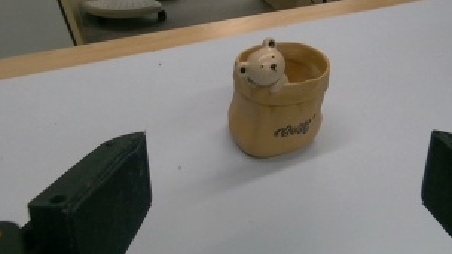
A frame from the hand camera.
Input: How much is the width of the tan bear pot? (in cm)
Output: 7.5 cm.
